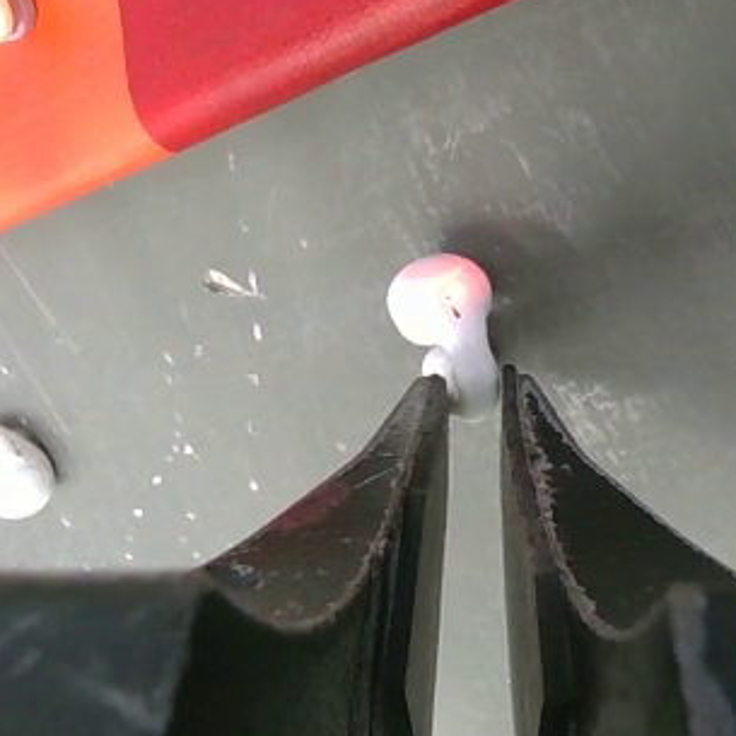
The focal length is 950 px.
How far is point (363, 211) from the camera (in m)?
0.159
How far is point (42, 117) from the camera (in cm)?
17.3
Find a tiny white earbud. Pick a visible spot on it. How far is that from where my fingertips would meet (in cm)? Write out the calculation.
Where the fingertips would meet: at (475, 394), depth ≈ 14.9 cm
Tiny white earbud: at (437, 295), depth ≈ 14.8 cm
Ahead = object depth − fingertip depth = 14.8 − 14.9 = -0.1 cm
Right of the fingertips ≈ -0.6 cm
Down from the fingertips ≈ -1.6 cm
Straight-line distance = √(ahead² + right² + down²) = √((-0.1)² + (-0.6)² + (-1.6)²) = 1.7 cm
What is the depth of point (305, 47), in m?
0.138
